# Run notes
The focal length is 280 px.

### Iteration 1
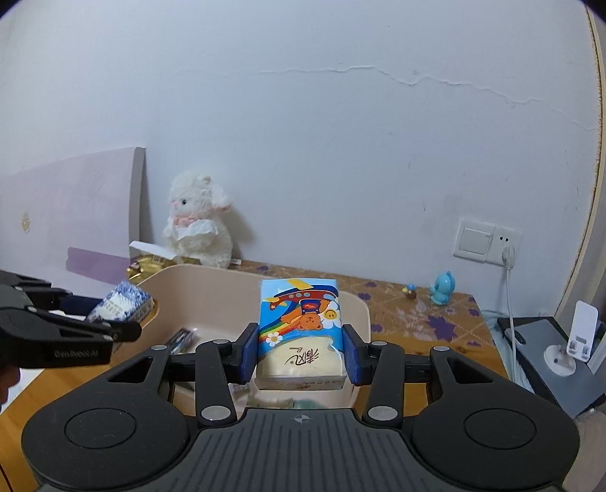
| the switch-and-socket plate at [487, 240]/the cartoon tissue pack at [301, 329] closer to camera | the cartoon tissue pack |
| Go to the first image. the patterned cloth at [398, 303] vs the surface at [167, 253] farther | the patterned cloth at [398, 303] |
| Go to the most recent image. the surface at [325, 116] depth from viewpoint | 519 millimeters |

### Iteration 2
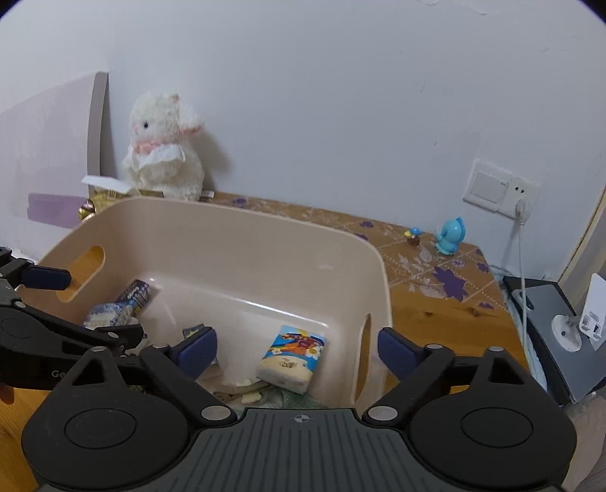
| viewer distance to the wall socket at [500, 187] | 440 millimeters |
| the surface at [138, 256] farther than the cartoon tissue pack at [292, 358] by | 69 millimeters |
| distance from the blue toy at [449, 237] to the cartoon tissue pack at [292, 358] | 370 millimeters |
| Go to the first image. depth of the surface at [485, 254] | 551 millimeters |
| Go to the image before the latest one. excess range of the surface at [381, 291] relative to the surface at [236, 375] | 498 millimeters |
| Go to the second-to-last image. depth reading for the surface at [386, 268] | 627 millimeters |
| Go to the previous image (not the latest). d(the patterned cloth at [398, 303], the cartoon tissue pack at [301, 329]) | 468 millimeters |
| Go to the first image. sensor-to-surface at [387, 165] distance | 534 millimeters |
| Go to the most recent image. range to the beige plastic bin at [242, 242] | 288 millimeters |
